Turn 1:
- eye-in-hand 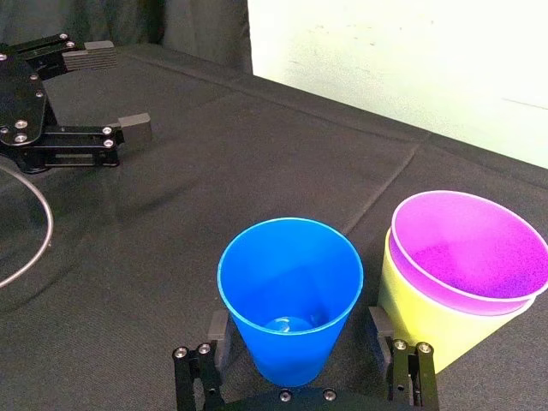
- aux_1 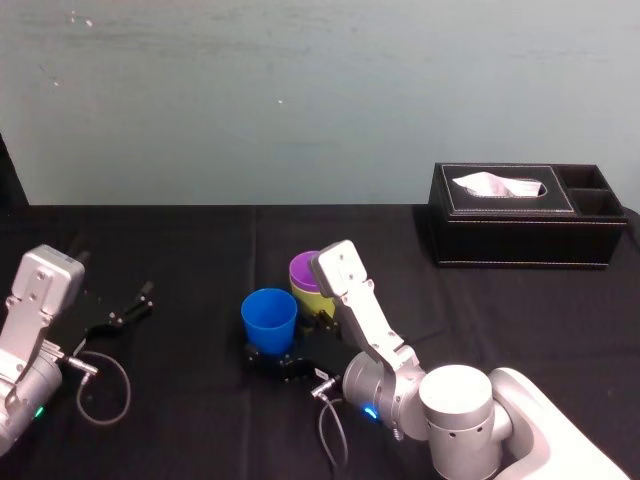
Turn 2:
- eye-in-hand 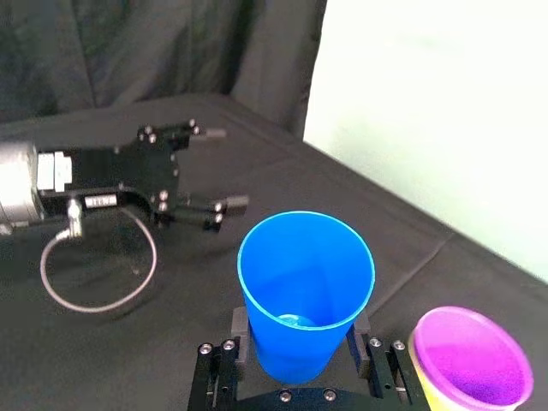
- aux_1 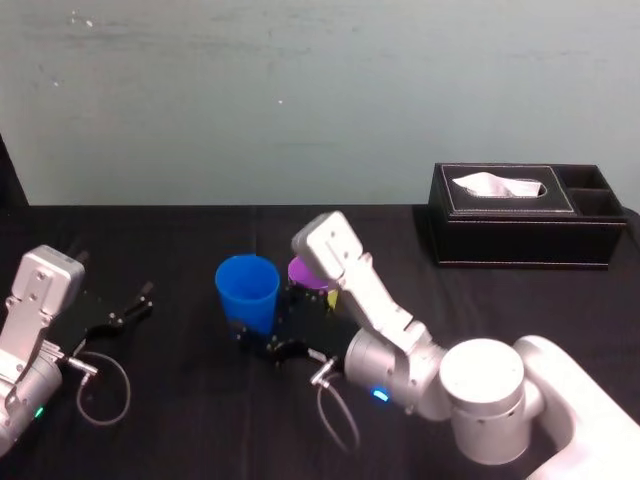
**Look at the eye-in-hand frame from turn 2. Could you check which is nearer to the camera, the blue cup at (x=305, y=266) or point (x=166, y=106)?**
The blue cup at (x=305, y=266) is closer.

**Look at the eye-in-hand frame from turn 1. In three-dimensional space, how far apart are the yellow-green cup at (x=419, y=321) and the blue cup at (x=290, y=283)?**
roughly 7.4 cm

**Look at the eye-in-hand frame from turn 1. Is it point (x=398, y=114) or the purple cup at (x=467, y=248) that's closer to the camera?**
the purple cup at (x=467, y=248)

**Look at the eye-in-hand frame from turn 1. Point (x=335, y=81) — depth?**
It's about 74.5 cm away.

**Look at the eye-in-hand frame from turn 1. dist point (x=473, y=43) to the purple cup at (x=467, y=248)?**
Approximately 50.8 cm.

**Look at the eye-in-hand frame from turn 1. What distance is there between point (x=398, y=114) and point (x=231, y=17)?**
39.1 cm or so.

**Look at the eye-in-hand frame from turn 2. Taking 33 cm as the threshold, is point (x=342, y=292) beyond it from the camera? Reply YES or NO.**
NO

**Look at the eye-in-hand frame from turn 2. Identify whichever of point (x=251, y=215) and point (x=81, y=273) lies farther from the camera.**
It's point (x=251, y=215).

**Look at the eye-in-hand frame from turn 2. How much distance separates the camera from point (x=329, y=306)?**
Point (x=329, y=306) sits about 18.1 cm away.

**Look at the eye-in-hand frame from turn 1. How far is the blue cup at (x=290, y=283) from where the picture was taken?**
19.9 cm, roughly.

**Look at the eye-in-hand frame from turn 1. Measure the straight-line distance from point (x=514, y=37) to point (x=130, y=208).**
roughly 58.0 cm

